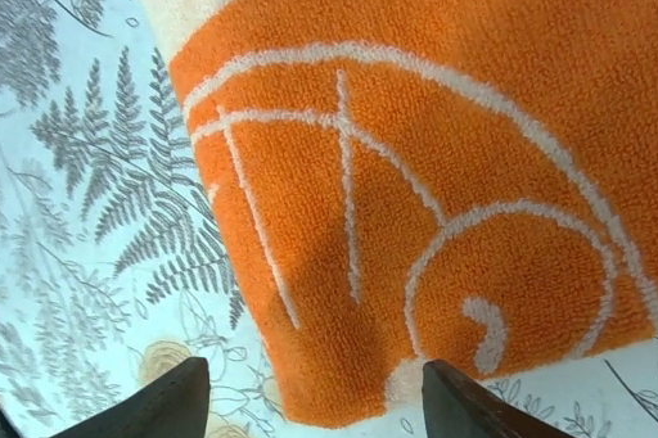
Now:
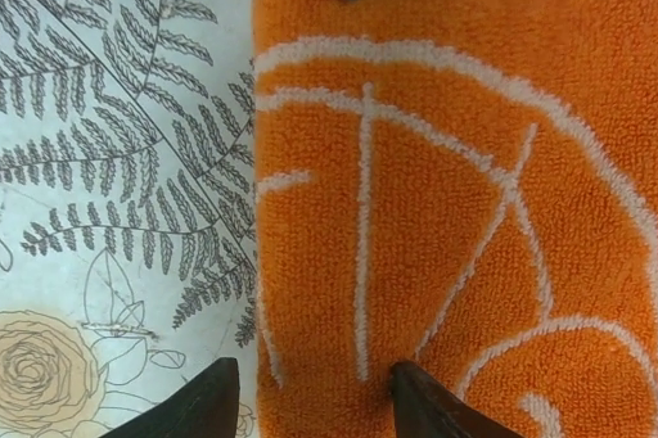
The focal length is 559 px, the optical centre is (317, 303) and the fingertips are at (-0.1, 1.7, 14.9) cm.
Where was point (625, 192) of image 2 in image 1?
[449, 79]
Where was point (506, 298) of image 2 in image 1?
[398, 217]
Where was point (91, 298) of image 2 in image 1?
[186, 323]
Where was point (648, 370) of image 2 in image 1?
[588, 235]
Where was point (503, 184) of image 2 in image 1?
[335, 125]
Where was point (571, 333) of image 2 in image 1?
[479, 226]
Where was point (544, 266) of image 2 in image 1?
[411, 175]
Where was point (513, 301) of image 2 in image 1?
[404, 216]
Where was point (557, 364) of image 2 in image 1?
[482, 261]
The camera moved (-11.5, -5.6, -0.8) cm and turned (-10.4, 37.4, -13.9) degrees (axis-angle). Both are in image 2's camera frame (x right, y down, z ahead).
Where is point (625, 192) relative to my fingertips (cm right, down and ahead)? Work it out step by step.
Match in image 1: (449, 79)
Lens distortion: small
Corrected for the turn = (449, 79) rotated by (10.4, -37.4, 13.9) degrees = (139, -65)
Disparity in x = 139 - 625 = -486 px
Pixels from centre = 139 - 317 = -178 px
Depth = (focal length * move right - pixels from centre * move ahead) / disparity = (559 * (-11.5) - (-178) * (-0.8)) / (-486) = (-6428.5 - 142.4) / (-486) = -6570.9 / (-486) = 13.5 cm
Right of the camera = (x - centre x) * depth / focal length = (625 - 317) * 13.5 / 559 = 7.4 cm
Down from the camera = (y - centre y) * depth / focal length = (192 - 303) * 13.5 / 559 = -2.7 cm
From the fingertips = (right, down, depth) - fingertips = (7.4, -2.7, 13.5) - (-0.1, 1.7, 14.9) = (7.5, -4.4, -1.4) cm
Between the fingers? no
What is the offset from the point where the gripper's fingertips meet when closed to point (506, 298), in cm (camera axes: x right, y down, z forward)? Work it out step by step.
Match in image 1: (398, 217)
Lens distortion: small
Corrected for the turn = (398, 217) rotated by (10.4, -37.4, 13.9) degrees = (41, 65)
Disparity in x = 41 - 506 = -465 px
Pixels from centre = 41 - 317 = -276 px
Depth = (focal length * move right - pixels from centre * move ahead) / disparity = (559 * (-11.5) - (-276) * (-0.8)) / (-465) = (-6428.5 - 220.8) / (-465) = -6649.3 / (-465) = 14.3 cm
Right of the camera = (x - centre x) * depth / focal length = (506 - 317) * 14.3 / 559 = 4.8 cm
Down from the camera = (y - centre y) * depth / focal length = (298 - 303) * 14.3 / 559 = -0.1 cm
From the fingertips = (right, down, depth) - fingertips = (4.8, -0.1, 14.3) - (-0.1, 1.7, 14.9) = (4.9, -1.8, -0.6) cm
Between the fingers? maybe
